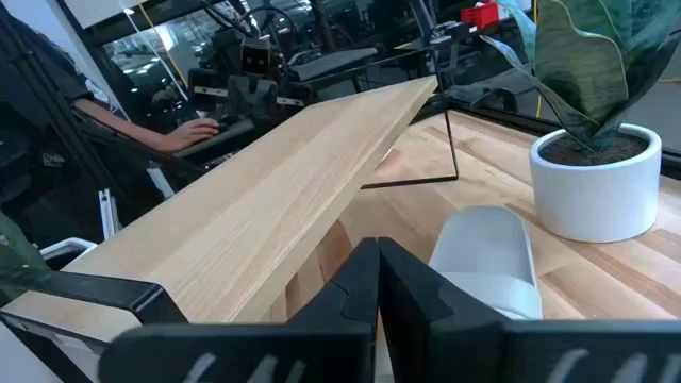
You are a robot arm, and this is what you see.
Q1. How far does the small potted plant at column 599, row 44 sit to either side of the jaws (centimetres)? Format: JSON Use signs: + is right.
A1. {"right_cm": 15.4}

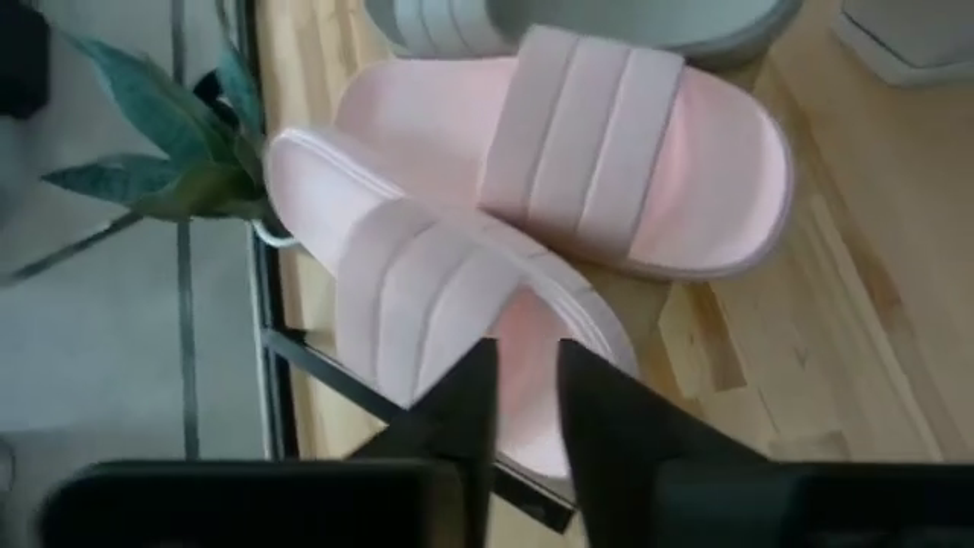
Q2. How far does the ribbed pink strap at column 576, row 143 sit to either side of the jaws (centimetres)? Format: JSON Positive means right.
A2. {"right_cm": 2.5}

